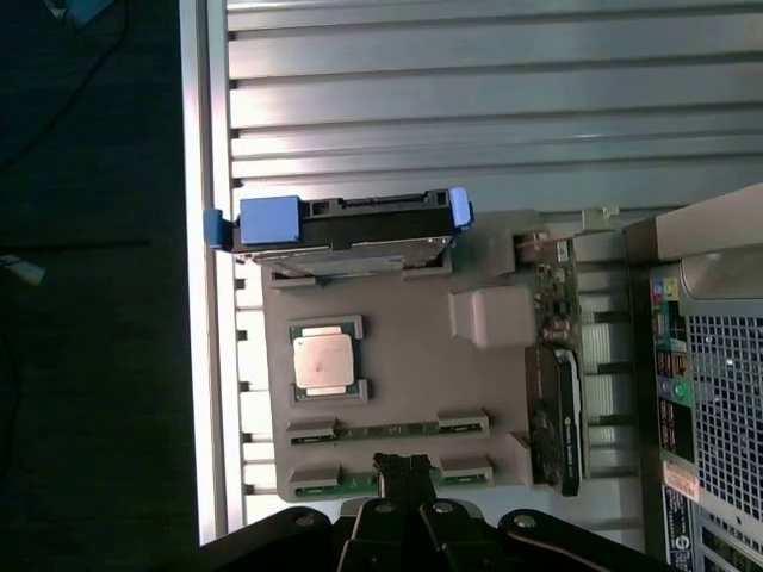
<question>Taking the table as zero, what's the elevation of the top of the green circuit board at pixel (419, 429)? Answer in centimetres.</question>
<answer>Its top is 3.2 cm up.</answer>
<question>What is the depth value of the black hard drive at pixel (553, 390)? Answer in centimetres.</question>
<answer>Close to 28.6 cm.</answer>
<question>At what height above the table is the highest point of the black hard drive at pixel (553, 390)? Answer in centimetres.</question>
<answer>Its top is 8.3 cm up.</answer>
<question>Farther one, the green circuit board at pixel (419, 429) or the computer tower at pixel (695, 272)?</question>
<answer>The green circuit board is farther.</answer>
